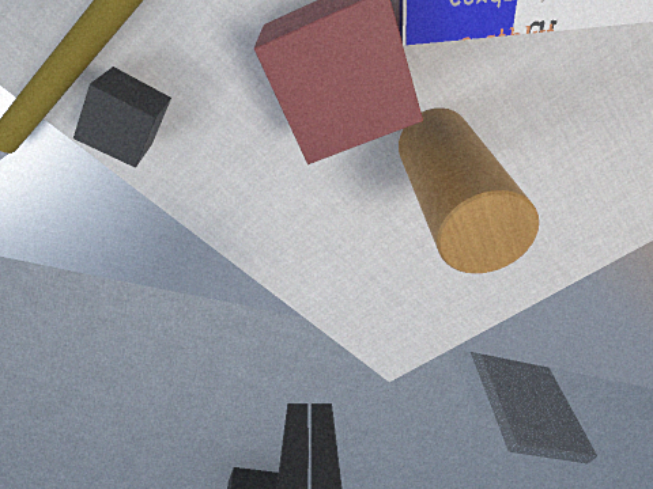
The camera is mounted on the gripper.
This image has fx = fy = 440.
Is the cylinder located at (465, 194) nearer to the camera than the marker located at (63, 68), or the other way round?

the cylinder

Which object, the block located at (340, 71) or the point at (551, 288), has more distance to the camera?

the point at (551, 288)

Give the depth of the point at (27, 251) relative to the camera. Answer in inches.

9.8 in

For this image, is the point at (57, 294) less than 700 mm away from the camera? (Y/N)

N

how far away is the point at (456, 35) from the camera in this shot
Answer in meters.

0.164 m

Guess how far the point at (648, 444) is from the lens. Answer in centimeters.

221.3 cm

